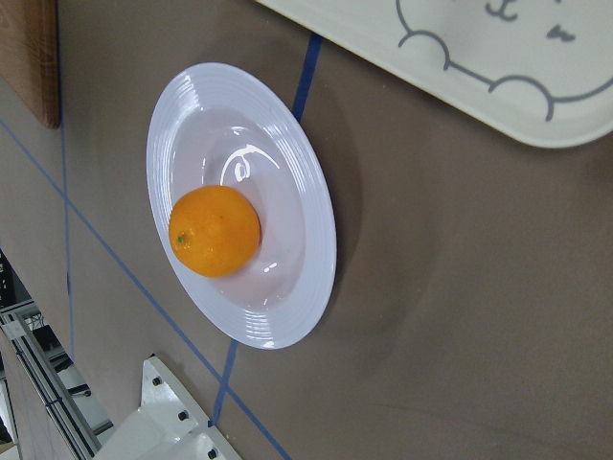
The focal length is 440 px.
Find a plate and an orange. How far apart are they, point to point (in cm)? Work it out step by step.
Plate: at (222, 129), depth ≈ 33.9 cm
Orange: at (214, 225), depth ≈ 32.5 cm
Difference across the image ≈ 7.4 cm
Depth difference = 33.9 - 32.5 = 1.4 cm
Straight-line distance = √(difference across the image² + depth difference²) = √(7.4² + 1.4²) = 7.5 cm
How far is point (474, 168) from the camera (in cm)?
23.1
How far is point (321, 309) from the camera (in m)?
0.288
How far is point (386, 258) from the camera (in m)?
0.286
